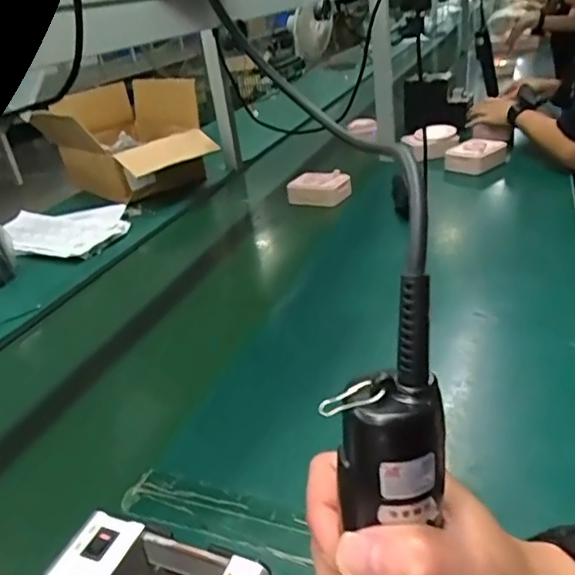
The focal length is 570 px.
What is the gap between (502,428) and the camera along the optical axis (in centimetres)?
60.9

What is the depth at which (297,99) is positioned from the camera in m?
0.38

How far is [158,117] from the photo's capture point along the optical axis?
1.64 metres

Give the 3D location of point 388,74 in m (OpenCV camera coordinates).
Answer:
(0.237, -0.501, 1.329)

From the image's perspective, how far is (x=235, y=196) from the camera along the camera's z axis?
159.8cm

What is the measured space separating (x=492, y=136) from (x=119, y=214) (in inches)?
36.28

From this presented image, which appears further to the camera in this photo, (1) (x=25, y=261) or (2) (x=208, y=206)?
(2) (x=208, y=206)

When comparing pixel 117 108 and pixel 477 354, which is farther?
pixel 117 108

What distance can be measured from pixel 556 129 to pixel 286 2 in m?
0.63

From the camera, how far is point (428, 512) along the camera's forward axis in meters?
0.21

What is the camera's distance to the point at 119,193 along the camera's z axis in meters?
1.40

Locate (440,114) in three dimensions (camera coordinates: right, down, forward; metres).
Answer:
(0.445, -0.504, 1.646)

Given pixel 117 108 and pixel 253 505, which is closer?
pixel 253 505

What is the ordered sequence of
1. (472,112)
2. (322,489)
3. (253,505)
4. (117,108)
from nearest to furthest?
(322,489) → (253,505) → (472,112) → (117,108)

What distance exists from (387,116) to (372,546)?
1.35 m

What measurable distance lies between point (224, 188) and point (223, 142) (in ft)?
0.41

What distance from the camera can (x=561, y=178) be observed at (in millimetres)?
1178

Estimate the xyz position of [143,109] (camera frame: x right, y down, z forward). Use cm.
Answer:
(-43.0, -53.4, 169.2)

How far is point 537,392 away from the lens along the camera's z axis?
25.68 inches

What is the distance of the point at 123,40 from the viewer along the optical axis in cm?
59.0

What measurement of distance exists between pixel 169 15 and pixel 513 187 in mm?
890

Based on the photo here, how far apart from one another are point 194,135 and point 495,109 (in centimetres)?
75.2

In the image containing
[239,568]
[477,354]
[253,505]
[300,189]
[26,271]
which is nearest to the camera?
[239,568]
